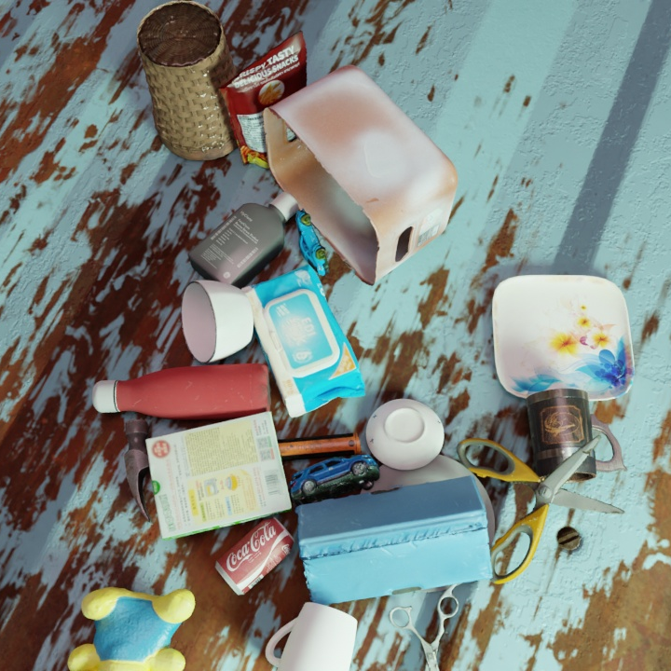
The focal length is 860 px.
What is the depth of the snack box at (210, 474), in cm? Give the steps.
Edge pixels: (152, 489), (282, 459)
Physical size ~ 17.1 cm
Size in the image = sqrt((282 - 152)**2 + (489 - 459)**2) = 133 px
Distance from the camera = focal length * physical size / size in the image = 860 * 17.1 / 133 = 110.6 cm
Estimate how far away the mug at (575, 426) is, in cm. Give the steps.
Edge pixels: (531, 447), (620, 447)
Physical size ~ 11.5 cm
Size in the image = 620 - 531 = 89 px
Distance from the camera = focal length * physical size / size in the image = 860 * 11.5 / 89 = 111.1 cm
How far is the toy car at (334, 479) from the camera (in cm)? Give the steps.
Edge pixels: (288, 486), (379, 469)
Physical size ~ 12.0 cm
Size in the image = sqrt((379 - 288)**2 + (486 - 469)**2) = 93 px
Distance from the camera = focal length * physical size / size in the image = 860 * 12.0 / 93 = 111.0 cm
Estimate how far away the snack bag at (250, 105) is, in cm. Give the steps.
Edge pixels: (302, 34), (243, 163)
Physical size ~ 20.5 cm
Size in the image = sqrt((302 - 243)**2 + (163 - 34)**2) = 142 px
Distance from the camera = focal length * physical size / size in the image = 860 * 20.5 / 142 = 124.2 cm
